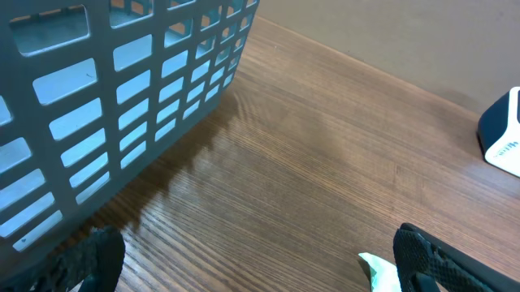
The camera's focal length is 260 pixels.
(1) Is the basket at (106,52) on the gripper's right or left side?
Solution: left
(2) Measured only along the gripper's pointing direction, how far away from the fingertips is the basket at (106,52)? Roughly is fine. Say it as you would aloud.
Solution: six centimetres
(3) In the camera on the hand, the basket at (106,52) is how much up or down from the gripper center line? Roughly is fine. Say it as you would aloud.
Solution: six centimetres up
